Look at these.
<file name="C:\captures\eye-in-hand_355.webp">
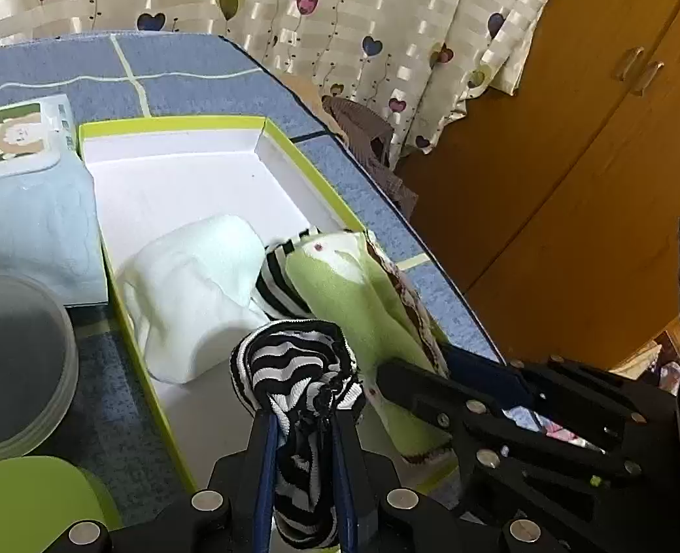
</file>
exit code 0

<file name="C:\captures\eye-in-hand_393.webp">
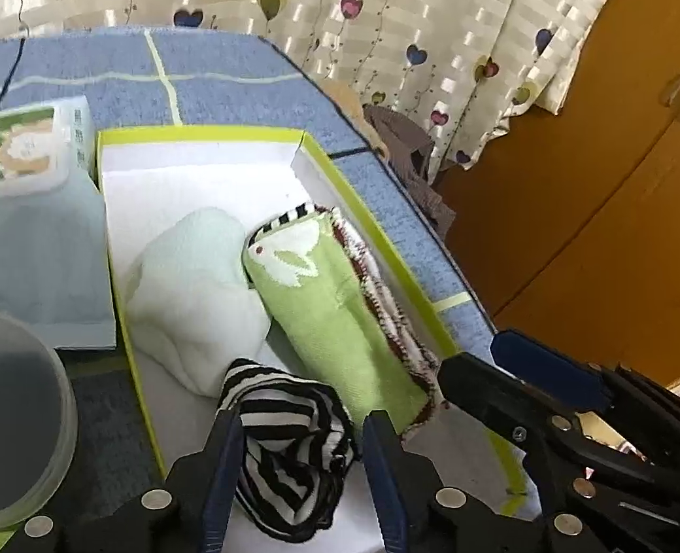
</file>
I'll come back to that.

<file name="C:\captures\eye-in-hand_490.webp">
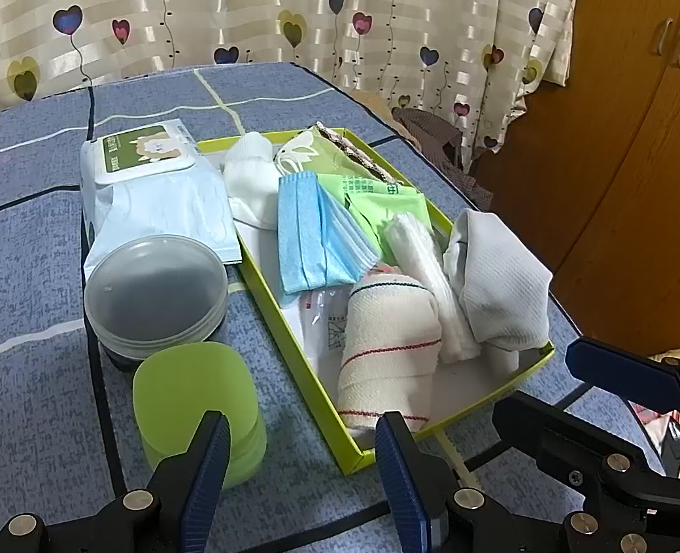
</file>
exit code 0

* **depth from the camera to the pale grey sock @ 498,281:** 22.1 cm
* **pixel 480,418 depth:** 22.2 cm
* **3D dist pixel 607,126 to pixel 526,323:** 85.1 cm
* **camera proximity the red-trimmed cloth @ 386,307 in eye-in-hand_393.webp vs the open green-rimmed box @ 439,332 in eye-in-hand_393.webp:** the red-trimmed cloth
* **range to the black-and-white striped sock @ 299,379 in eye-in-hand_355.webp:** 11.8 cm
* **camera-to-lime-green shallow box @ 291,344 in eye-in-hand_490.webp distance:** 20.4 cm
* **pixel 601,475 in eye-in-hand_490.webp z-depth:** 7.9 cm
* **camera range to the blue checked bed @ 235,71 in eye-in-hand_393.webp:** 39.9 cm
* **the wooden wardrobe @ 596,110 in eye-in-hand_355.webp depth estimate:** 69.9 cm
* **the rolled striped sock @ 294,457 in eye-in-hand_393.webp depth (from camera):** 13.8 cm
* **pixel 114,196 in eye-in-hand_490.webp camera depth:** 19.8 cm
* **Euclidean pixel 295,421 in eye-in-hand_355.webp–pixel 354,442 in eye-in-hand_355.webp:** 2.1 cm
